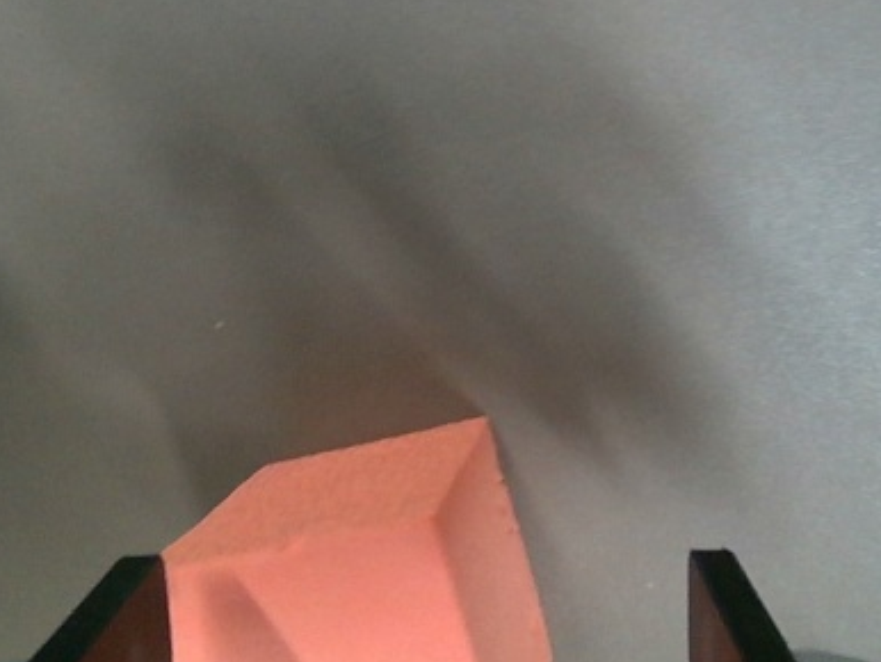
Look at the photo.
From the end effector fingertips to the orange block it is 1.7 centimetres.
